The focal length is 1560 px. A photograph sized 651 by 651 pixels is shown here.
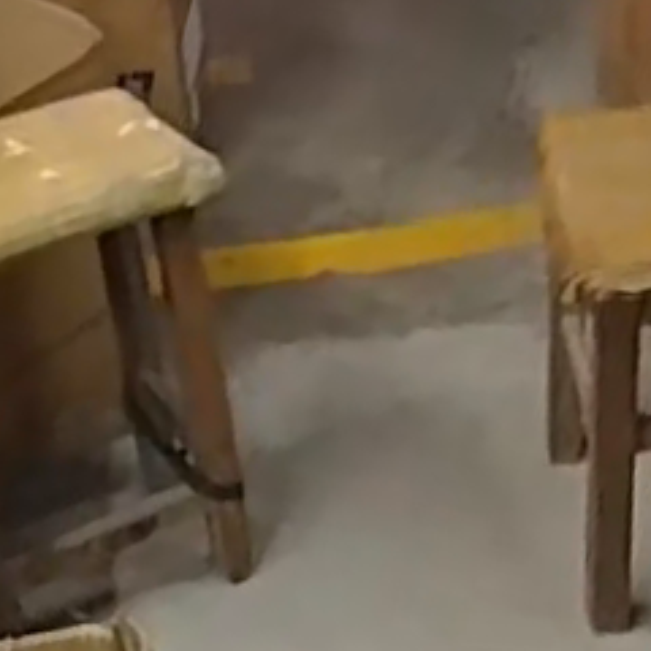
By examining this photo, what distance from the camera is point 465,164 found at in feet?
8.26

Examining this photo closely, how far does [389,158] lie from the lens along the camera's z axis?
2.57m

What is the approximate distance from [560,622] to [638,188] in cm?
47.0

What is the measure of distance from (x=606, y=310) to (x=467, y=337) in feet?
2.35

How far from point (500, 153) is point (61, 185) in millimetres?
1215

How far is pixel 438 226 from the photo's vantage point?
236.3 centimetres

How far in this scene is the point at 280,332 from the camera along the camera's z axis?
2.30 meters

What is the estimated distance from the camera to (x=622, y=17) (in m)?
1.93

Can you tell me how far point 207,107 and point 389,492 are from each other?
41.20 inches

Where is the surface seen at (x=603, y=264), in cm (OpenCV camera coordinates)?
(25.9, -5.8, 148.6)

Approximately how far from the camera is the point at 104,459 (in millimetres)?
1958

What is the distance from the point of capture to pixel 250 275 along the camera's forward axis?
2392 mm

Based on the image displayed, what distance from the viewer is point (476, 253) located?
2236 mm

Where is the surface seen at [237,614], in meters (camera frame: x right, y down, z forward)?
(-0.097, 0.313, 1.715)

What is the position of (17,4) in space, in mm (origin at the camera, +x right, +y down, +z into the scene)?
(-417, -436, 2067)

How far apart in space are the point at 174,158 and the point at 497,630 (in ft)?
2.01

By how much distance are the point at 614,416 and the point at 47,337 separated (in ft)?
2.27

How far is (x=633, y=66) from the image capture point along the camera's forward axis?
1.92 m
